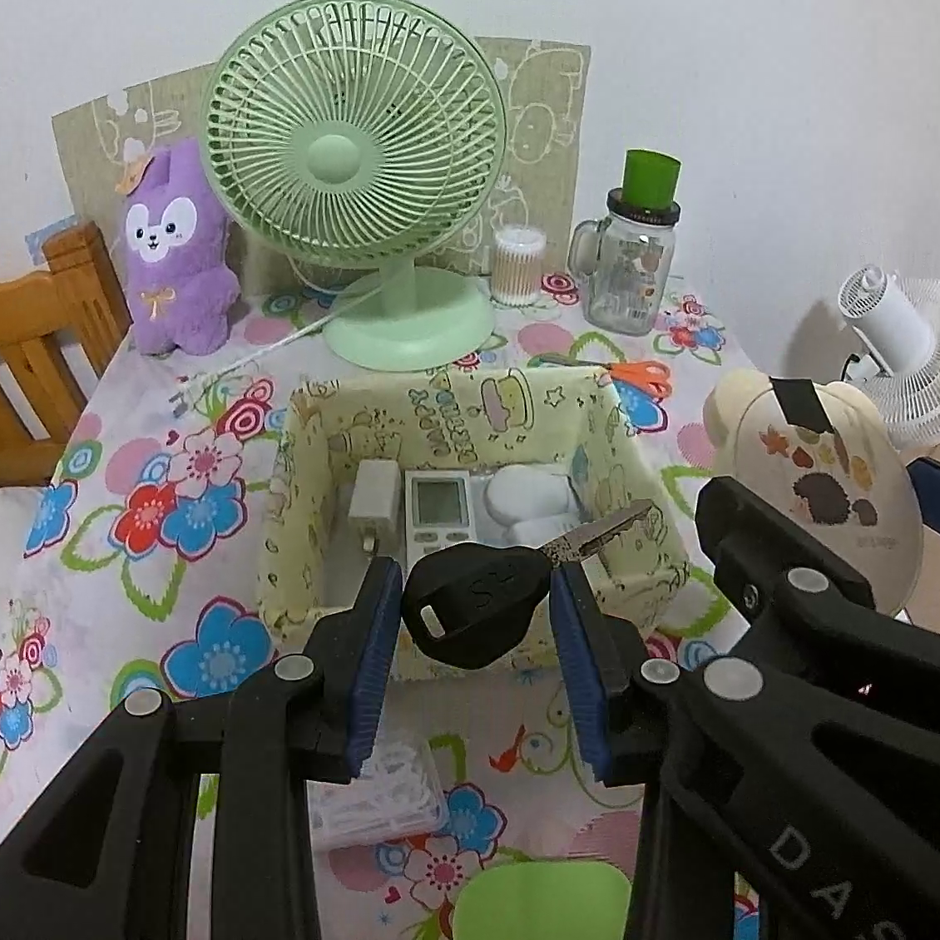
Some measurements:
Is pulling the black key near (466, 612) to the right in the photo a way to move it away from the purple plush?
yes

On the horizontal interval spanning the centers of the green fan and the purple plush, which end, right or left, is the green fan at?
right

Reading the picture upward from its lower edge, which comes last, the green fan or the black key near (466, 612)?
the green fan

